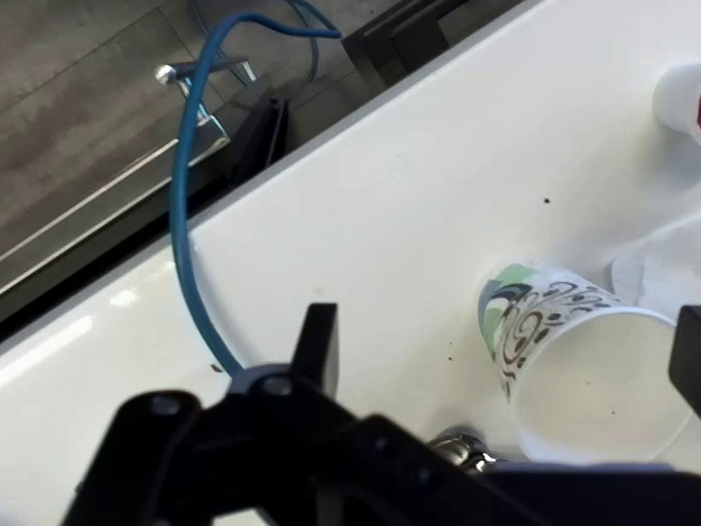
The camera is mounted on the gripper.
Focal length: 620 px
Question: Can you tell me which is farther away, the spot at (559, 76) or the spot at (289, 386)? Reply in plain English.
Answer: In terms of distance to the camera, between the spot at (559, 76) and the spot at (289, 386) the larger belongs to the spot at (559, 76).

Question: Can you tell me which is farther away, the spot at (623, 90) or the spot at (162, 104)? Reply in plain English.
Answer: In terms of distance to the camera, between the spot at (623, 90) and the spot at (162, 104) the larger belongs to the spot at (162, 104).

Question: Distance, the spot at (162, 104) to the spot at (559, 76)? Report lengths in mm. Reply in plain English.
Answer: The 3D distance between the spot at (162, 104) and the spot at (559, 76) comes to 976 mm.

Question: depth of the spot at (569, 120)
Report lengths in mm. Reply in plain English.
Answer: The spot at (569, 120) is at a depth of 342 mm.

Question: In this picture, how far from the camera is the spot at (140, 311)? Report lengths in mm. Reply in plain English.
Answer: The range from the camera to the spot at (140, 311) is 358 mm.

Question: How far from the camera would you say the spot at (25, 487) is? Report lengths in mm. Reply in plain English.
Answer: Looking through the camera, the spot at (25, 487) is about 387 mm away.

Question: What's the length of the vector from the spot at (289, 386) to the spot at (25, 487)? Report lengths in mm. Reply in plain English.
Answer: The real-world distance between the spot at (289, 386) and the spot at (25, 487) is approximately 346 mm.

